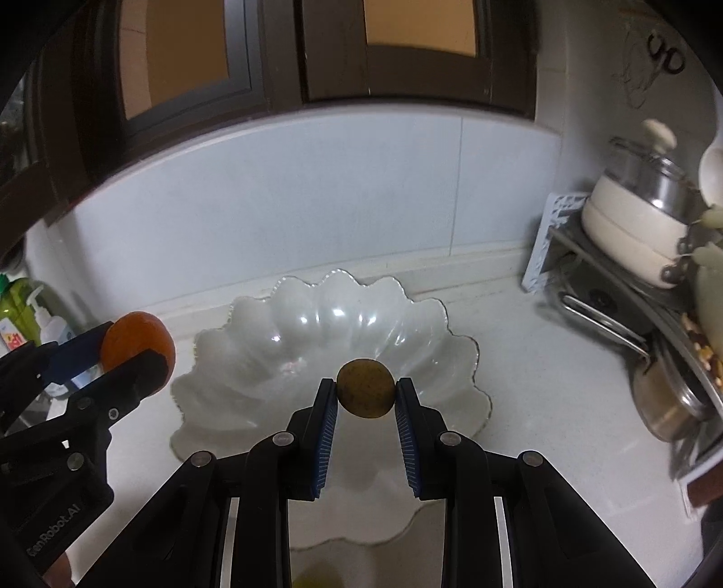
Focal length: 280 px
I'm about to grab the small yellow-brown fruit @ (365, 384). How wide is it in centimeters? Leave out the unit. -> 2.3
The bowl @ (260, 368) and the small yellow-brown fruit @ (365, 384): which one is nearer to the camera? -> small yellow-brown fruit
